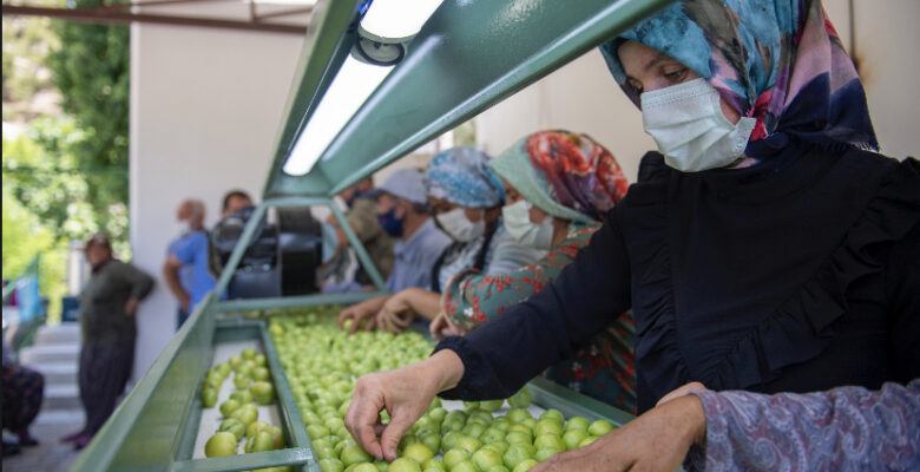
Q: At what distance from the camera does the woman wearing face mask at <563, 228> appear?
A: 1886 millimetres
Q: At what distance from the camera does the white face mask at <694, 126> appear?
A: 1085 millimetres
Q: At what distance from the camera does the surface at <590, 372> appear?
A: 1691 millimetres
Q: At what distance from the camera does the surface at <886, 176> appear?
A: 1065 millimetres
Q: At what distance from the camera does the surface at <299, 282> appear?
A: 2605 millimetres
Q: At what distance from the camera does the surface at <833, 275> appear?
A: 1076 millimetres
